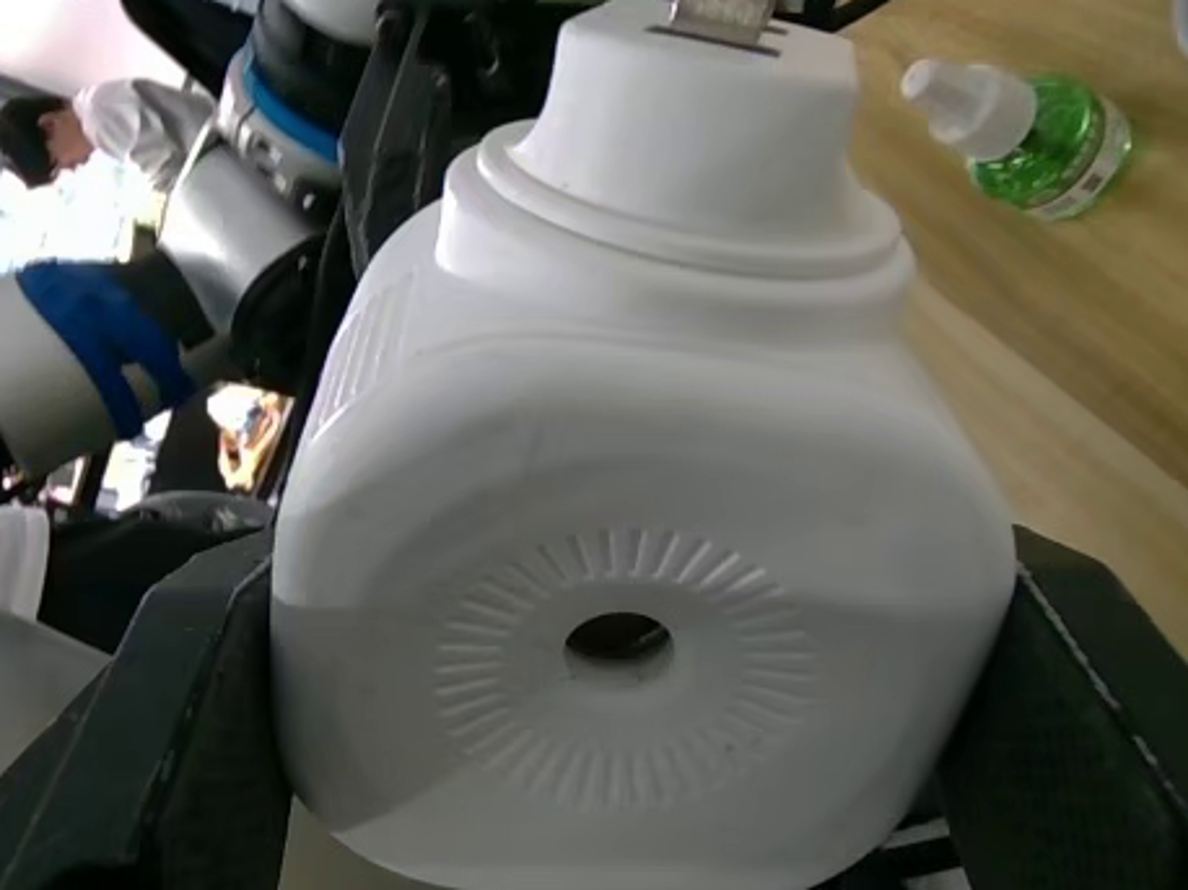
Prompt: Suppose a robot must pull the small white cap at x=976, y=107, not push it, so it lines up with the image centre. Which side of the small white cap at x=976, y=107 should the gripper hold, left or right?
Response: left

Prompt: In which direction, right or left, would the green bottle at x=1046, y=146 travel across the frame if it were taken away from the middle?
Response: right

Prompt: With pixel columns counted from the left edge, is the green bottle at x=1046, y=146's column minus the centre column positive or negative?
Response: positive

